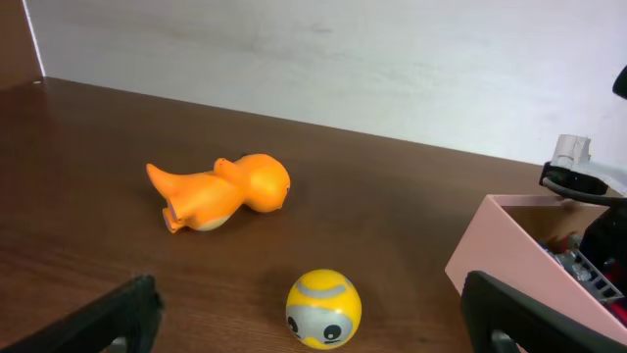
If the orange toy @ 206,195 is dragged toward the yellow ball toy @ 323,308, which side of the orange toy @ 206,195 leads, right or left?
right
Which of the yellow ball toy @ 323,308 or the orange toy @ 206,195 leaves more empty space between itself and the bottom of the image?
the orange toy
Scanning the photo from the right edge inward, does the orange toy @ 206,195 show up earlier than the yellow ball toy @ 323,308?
no
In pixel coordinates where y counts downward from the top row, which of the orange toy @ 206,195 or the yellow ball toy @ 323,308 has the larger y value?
the yellow ball toy
